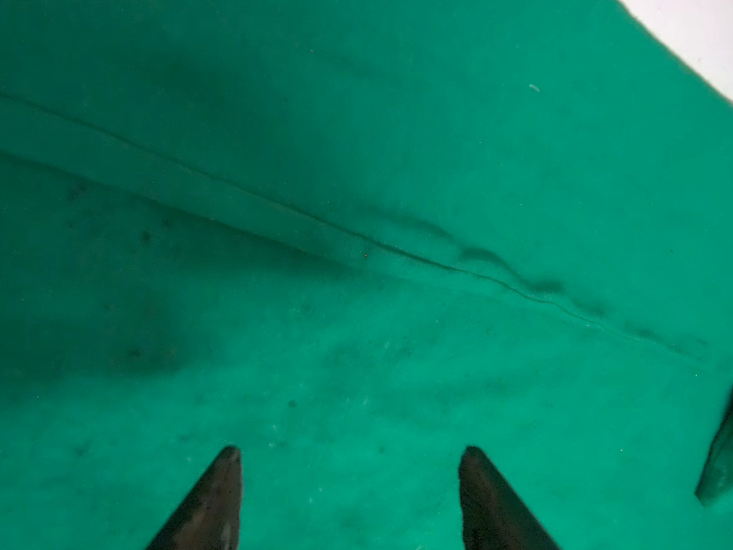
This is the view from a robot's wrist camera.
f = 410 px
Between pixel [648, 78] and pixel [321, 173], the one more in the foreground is pixel [321, 173].
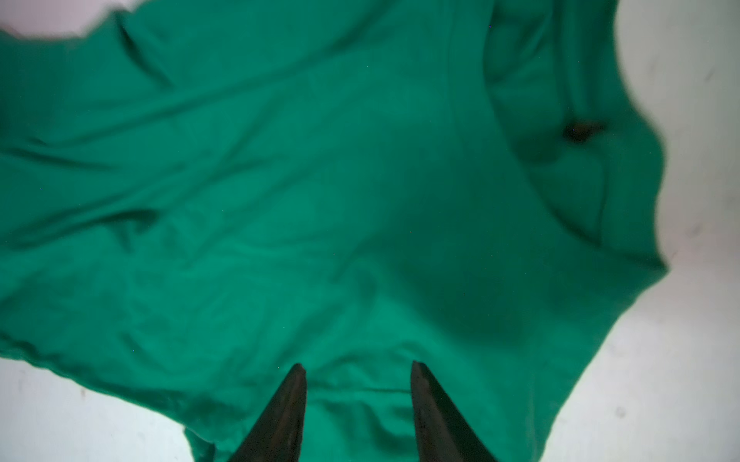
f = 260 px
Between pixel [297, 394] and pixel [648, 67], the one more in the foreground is pixel [297, 394].
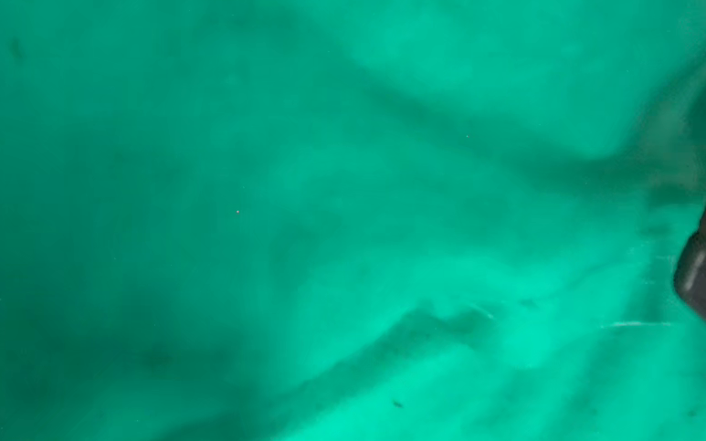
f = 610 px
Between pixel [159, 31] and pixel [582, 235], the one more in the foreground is pixel [159, 31].
